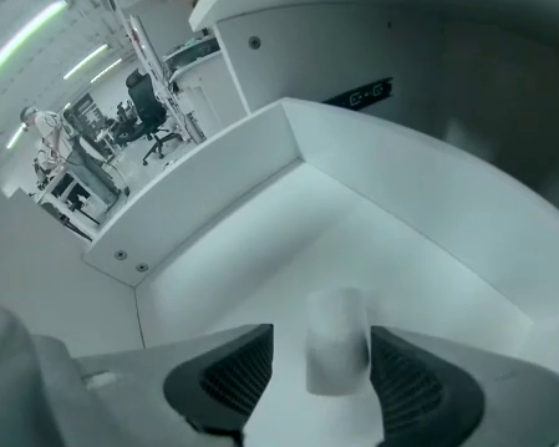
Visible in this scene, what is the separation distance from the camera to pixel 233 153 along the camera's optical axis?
0.942 feet

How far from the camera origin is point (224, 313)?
0.708 feet

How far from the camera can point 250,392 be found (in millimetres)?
69

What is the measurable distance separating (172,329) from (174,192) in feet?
0.62

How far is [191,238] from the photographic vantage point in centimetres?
30.8

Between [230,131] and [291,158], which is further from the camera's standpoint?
[291,158]

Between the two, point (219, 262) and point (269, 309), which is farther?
point (219, 262)

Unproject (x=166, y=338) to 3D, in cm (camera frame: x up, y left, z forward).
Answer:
(-14.8, 15.8, 21.9)

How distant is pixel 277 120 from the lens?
0.29 meters

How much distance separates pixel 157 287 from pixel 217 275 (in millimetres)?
116

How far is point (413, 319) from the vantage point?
5.54 inches

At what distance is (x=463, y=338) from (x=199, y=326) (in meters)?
0.30

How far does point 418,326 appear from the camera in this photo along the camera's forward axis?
0.14 metres

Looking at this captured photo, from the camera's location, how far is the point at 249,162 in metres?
0.30

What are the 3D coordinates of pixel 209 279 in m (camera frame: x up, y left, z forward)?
(-0.074, 0.096, 0.250)

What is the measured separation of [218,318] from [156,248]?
163 millimetres

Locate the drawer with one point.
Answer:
(418, 201)

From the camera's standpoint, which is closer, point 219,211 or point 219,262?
point 219,262
